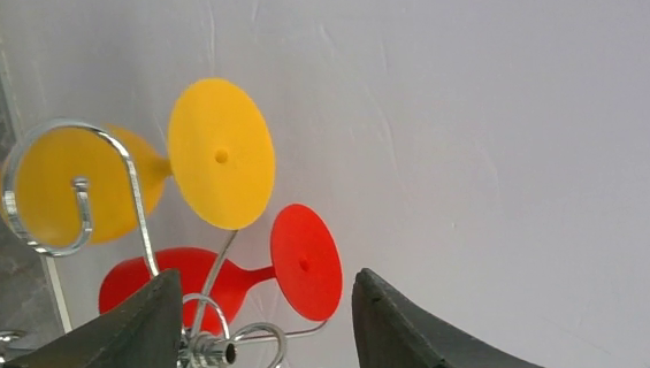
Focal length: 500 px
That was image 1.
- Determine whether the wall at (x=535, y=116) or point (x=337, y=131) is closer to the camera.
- The wall at (x=535, y=116).
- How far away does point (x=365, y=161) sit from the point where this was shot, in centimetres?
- 39.0 centimeters.
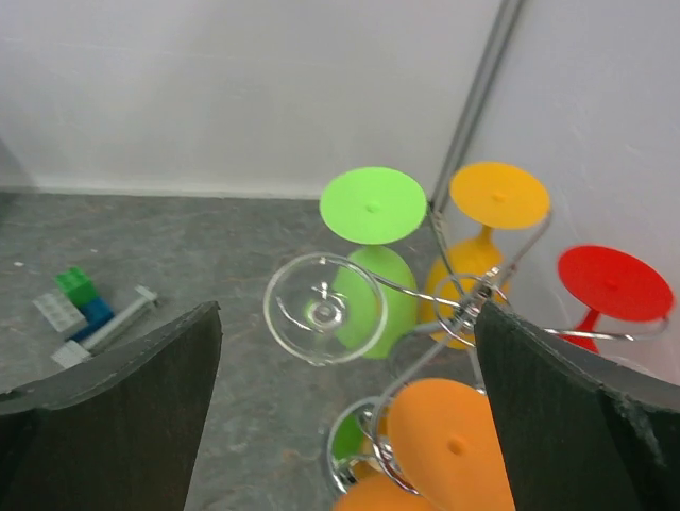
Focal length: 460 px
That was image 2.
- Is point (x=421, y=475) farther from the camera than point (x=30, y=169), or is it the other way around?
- Point (x=30, y=169).
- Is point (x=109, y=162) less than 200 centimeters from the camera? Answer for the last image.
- Yep.
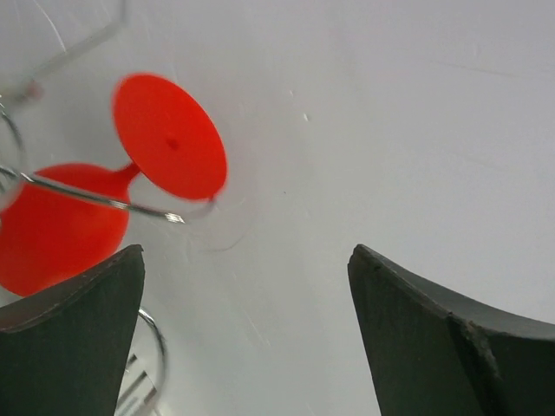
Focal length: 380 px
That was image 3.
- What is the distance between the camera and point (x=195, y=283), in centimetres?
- 40.6 centimeters.
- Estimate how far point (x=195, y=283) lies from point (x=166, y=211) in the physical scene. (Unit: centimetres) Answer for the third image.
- 8.7 centimeters.
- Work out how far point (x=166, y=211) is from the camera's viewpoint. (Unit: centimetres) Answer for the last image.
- 38.1 centimeters.
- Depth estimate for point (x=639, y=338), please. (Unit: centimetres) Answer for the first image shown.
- 33.1 centimeters.
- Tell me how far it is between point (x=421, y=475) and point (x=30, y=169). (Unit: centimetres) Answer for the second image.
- 80.8 centimeters.
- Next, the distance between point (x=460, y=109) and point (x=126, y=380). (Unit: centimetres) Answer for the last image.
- 50.3 centimeters.
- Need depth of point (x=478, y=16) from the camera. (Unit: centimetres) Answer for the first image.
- 34.8 centimeters.
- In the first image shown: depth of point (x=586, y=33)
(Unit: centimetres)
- 32.6 centimeters.
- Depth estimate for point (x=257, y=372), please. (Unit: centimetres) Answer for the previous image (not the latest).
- 59.8 centimeters.
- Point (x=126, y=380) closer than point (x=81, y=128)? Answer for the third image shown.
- Nope.
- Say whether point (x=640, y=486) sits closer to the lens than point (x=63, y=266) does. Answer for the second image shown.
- Yep.
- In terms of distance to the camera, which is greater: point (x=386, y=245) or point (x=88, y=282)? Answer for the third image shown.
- Point (x=386, y=245).
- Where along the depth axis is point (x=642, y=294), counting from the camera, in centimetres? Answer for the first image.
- 32.8 centimeters.
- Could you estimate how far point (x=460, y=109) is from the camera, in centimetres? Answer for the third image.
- 24.9 centimeters.
